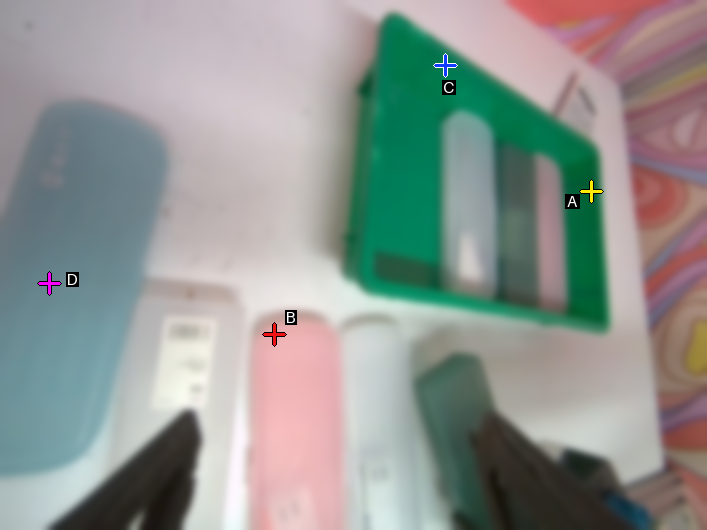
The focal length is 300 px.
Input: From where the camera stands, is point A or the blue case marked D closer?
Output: It looks like the blue case marked D is nearer.
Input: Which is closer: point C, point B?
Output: Point B is nearer the lens.
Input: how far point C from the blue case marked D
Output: They're about 37.9 centimeters apart.
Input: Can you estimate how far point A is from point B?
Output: roughly 47.4 centimeters
